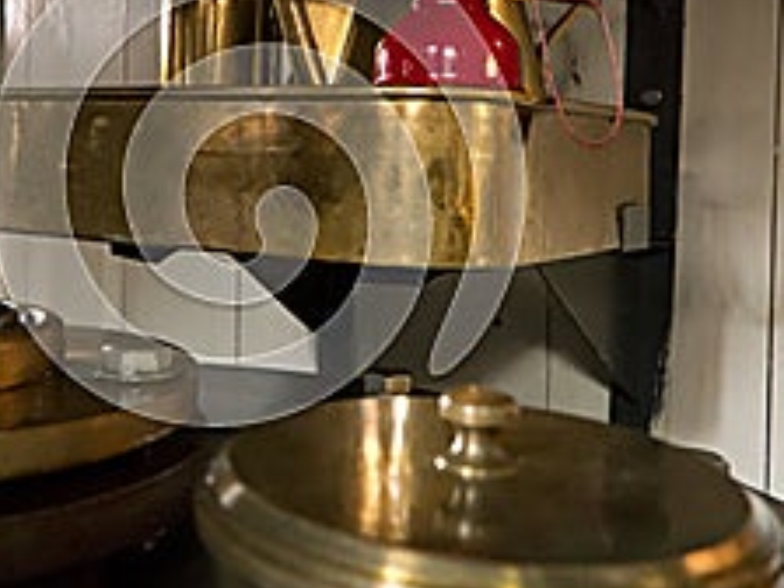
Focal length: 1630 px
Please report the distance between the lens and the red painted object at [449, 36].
107.6 cm
